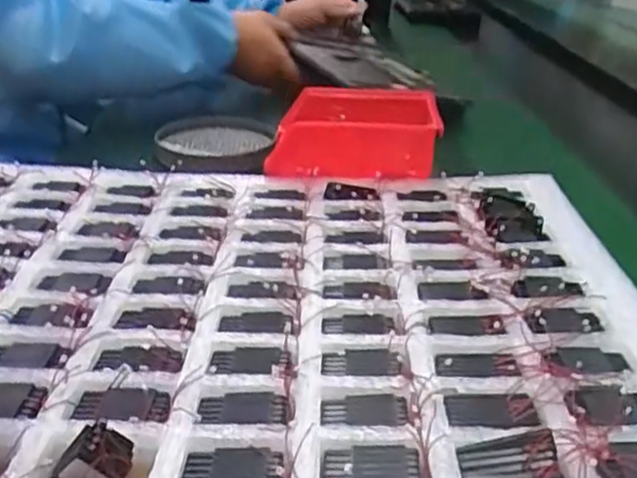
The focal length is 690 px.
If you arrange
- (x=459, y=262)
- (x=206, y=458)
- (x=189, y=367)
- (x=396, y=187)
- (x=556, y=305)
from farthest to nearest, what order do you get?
1. (x=396, y=187)
2. (x=459, y=262)
3. (x=556, y=305)
4. (x=189, y=367)
5. (x=206, y=458)

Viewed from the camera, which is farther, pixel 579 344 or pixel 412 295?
pixel 412 295

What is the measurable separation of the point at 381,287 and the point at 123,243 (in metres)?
0.172

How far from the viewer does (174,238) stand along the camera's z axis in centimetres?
45.4

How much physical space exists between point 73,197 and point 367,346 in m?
0.276

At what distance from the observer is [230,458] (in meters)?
0.277

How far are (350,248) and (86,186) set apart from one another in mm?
219

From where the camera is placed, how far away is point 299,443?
279 mm

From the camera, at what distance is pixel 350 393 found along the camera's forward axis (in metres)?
0.314

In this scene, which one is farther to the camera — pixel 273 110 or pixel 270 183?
pixel 273 110

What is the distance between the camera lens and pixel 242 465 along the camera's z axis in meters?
0.272

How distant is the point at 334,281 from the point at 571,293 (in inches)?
5.38

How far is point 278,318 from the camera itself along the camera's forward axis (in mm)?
372

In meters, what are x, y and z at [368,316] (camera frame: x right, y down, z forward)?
(0.027, 0.042, 0.374)

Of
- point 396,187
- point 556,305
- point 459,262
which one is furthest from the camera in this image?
point 396,187

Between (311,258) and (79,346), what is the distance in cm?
15.2

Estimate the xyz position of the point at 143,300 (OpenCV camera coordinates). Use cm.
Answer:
(-9.6, 3.4, 38.2)

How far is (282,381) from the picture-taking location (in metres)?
0.316

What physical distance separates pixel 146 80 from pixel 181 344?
1.899 ft

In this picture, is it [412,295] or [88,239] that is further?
[88,239]

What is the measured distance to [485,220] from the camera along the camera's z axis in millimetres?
482

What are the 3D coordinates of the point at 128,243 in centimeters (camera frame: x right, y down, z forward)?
(-12.3, 0.3, 45.0)

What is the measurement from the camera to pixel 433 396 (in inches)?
11.95
